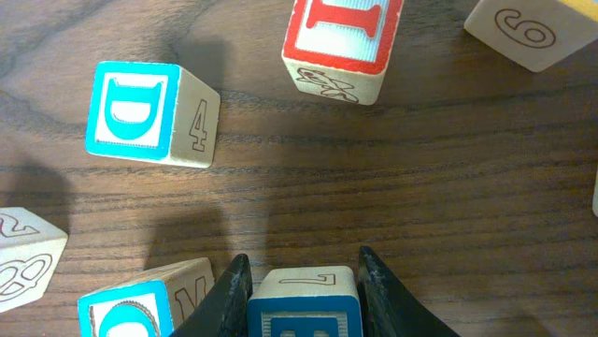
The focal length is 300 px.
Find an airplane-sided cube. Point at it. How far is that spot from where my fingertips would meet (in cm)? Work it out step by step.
Where the fingertips would meet: at (295, 278), depth ~ 9.5 cm
Airplane-sided cube: at (32, 240), depth ~ 11.3 cm
Ahead = object depth - fingertip depth = 11.3 - 9.5 = 1.8 cm
Right of the fingertips ~ -9.9 cm
Down from the fingertips ~ -0.7 cm
Straight-line distance = sqrt(ahead**2 + right**2 + down**2) = sqrt(1.8**2 + (-9.9)**2 + (-0.7)**2) = 10.1 cm
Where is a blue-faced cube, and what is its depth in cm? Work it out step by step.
Position in the image: (154, 108)
Opposite edges: (147, 161), (160, 64)
Apparent size = sqrt((160 - 147)**2 + (161 - 64)**2) = 98 px
Actual size ~ 3.0 cm
Distance from the camera = focal length * actual size / apparent size = 300 * 3.0 / 98 = 9.2 cm
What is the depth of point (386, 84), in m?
0.110
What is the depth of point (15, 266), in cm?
10.9
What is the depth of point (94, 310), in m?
0.090
